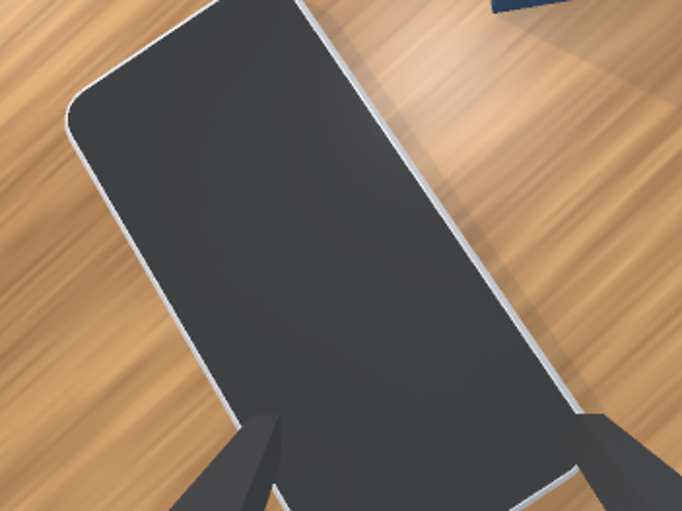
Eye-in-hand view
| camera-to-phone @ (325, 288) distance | 15 cm. |
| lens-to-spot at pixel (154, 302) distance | 17 cm. |
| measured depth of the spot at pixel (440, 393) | 14 cm. |
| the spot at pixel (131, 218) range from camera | 16 cm. |
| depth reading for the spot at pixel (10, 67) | 18 cm. |
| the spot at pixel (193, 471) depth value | 16 cm. |
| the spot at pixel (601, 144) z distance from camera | 15 cm. |
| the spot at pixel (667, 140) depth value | 15 cm. |
